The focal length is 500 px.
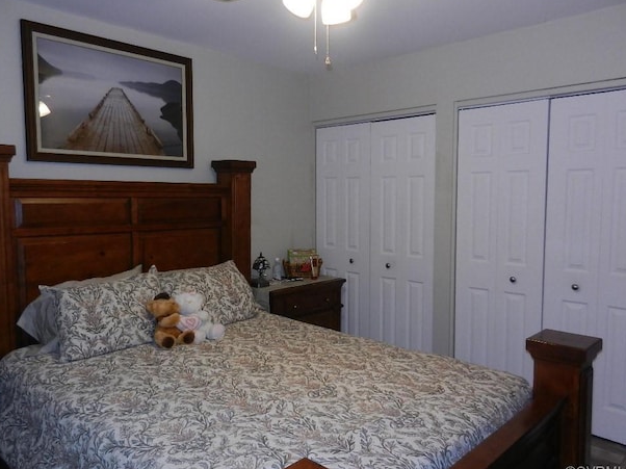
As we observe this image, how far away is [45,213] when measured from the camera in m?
2.50

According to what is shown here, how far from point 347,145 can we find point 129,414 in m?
2.71

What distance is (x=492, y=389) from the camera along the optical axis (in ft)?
5.97

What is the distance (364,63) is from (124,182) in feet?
6.28

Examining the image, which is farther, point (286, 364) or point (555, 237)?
point (555, 237)

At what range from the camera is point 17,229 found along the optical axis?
2.40 metres

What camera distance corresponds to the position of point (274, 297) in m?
3.26

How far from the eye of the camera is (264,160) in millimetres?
3720

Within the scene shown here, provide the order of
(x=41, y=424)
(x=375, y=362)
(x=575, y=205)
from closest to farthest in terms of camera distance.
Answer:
(x=41, y=424) < (x=375, y=362) < (x=575, y=205)

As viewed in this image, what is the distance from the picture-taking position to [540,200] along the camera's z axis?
9.61 ft

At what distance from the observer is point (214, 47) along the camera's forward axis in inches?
128

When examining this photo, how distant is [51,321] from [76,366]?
347 millimetres

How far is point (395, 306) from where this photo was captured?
362 centimetres

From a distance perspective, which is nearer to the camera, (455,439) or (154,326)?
(455,439)

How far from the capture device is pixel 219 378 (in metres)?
1.94

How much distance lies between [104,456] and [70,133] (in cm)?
183

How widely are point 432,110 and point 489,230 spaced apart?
0.89 m

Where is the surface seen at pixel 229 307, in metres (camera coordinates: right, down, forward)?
(-0.46, 0.40, 2.72)

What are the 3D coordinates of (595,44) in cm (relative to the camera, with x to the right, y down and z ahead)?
(151, -102, 268)

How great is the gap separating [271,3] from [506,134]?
5.20 ft

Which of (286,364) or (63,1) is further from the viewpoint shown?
(63,1)

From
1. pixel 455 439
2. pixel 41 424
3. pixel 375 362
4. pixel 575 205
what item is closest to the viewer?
pixel 455 439

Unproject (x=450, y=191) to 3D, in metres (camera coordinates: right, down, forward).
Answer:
(0.90, -0.28, 3.27)
